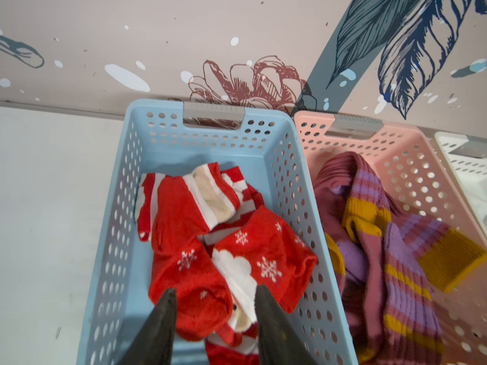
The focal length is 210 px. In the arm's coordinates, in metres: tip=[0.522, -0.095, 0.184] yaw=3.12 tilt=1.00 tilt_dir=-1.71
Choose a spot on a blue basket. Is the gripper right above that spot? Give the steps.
Blue basket: at (163, 146)
Where the gripper would land: (190, 299)
Error right in the picture: about -0.050 m
Error up in the picture: about 0.187 m
Picture right, in the arm's axes = (cos(yaw), sin(yaw)) = (cos(3.12), sin(3.12)) = (-1.000, 0.022)
Picture up, in the arm's axes = (-sin(yaw), cos(yaw)) = (-0.022, -1.000)
Move = error right * picture right + error up * picture up = -0.050 * (-1.000, 0.022) + 0.187 * (-0.022, -1.000) = (0.046, -0.188) m
Target = tip + move = (0.522, -0.095) + (0.046, -0.188) = (0.568, -0.283) m
Distance to move = sqrt(0.046^2 + (-0.188)^2) = 0.194 m
Lined up (within 0.02 m)? 0.194 >= 0.02, so no
